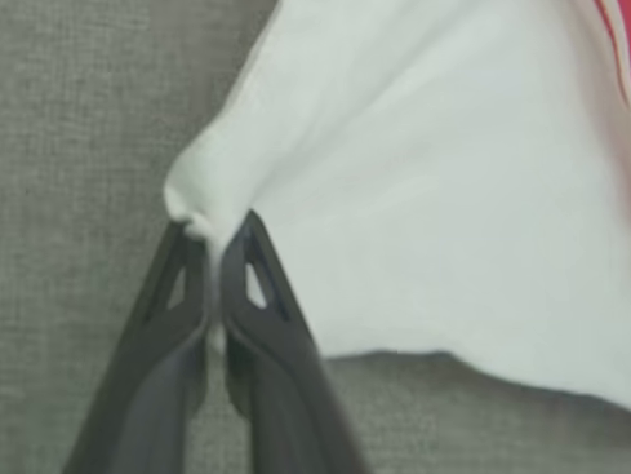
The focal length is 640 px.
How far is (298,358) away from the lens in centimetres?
7.5

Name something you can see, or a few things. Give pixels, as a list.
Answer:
- cloth (217, 230)

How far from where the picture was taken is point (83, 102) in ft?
0.440

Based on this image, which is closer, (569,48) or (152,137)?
(152,137)

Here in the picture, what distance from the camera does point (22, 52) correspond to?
0.133m

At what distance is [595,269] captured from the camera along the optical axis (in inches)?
6.80

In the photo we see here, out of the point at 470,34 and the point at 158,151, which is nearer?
the point at 158,151

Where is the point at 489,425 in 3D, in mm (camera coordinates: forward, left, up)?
(148, -36, -40)

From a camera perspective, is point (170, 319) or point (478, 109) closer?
point (170, 319)

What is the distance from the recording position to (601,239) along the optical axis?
0.176 metres

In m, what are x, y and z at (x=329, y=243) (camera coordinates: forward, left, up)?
(0.142, -0.003, -0.001)

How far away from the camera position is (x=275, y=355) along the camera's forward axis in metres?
0.075

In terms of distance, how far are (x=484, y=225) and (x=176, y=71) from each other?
8.2cm

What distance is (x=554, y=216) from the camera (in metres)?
0.171

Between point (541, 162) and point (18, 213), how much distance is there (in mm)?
128

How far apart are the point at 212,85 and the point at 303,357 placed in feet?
0.302

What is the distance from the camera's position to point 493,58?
0.573 feet

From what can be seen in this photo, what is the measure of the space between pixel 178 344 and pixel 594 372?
120 mm
